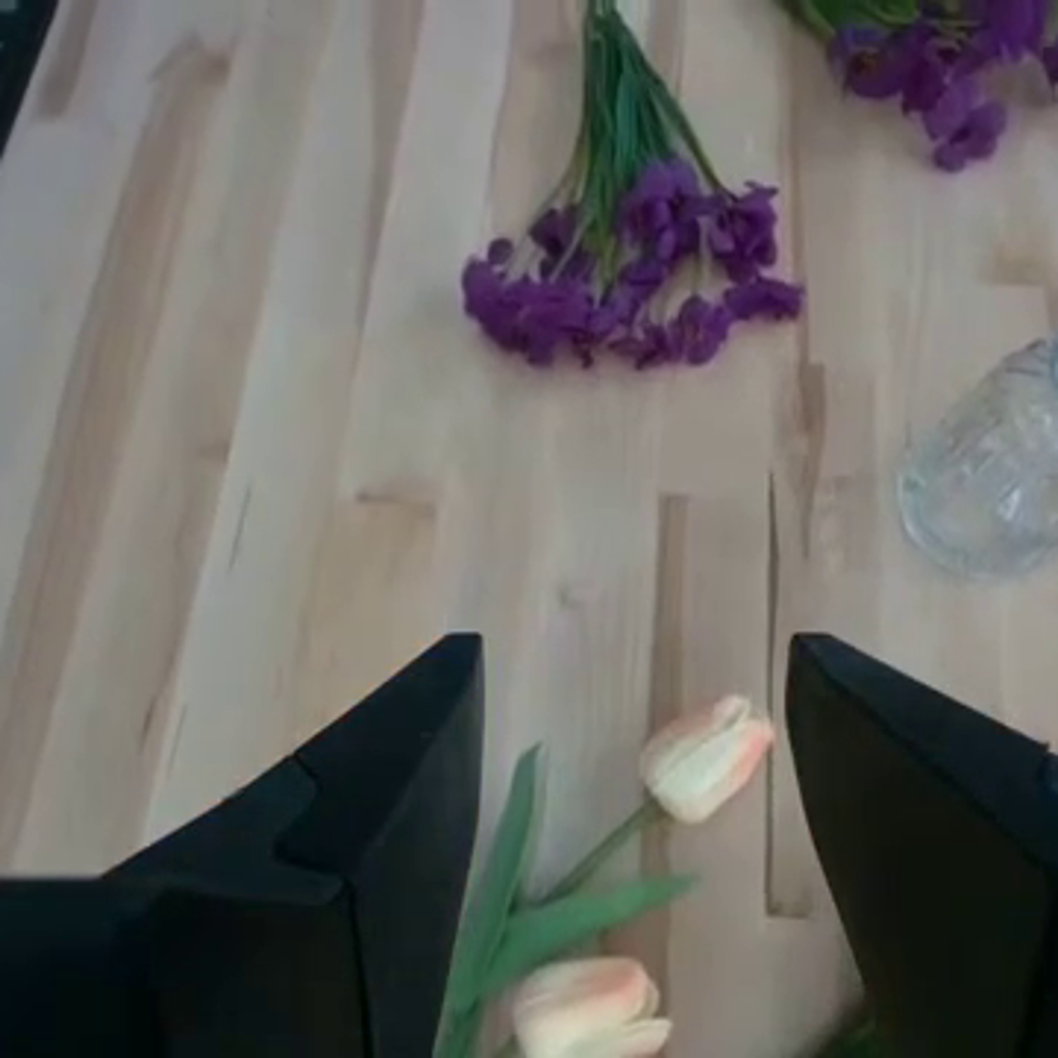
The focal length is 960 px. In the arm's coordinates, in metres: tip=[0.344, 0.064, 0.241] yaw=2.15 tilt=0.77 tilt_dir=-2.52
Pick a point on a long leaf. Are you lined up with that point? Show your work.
Long leaf: pixel (562, 924)
Where the gripper would land if it went straight down: (630, 853)
Offset right in the picture ≈ -0.023 m
Offset up in the picture ≈ -0.023 m
Picture right, in the arm's axes = (cos(yaw), sin(yaw)) = (cos(2.15), sin(2.15)) = (-0.547, 0.837)
Picture up, in the arm's axes = (-sin(yaw), cos(yaw)) = (-0.837, -0.547)
Move = offset right · picture right + offset up · picture up = -0.023 · (-0.547, 0.837) + (-0.023) · (-0.837, -0.547) = (0.032, -0.007) m
New position = tip + move = (0.344, 0.064) + (0.032, -0.007) = (0.376, 0.057) m
Length of the move = √(0.032² + (-0.007)²) = 0.033 m
Lined up (within 0.02 m)? 0.033 ≥ 0.02, so no
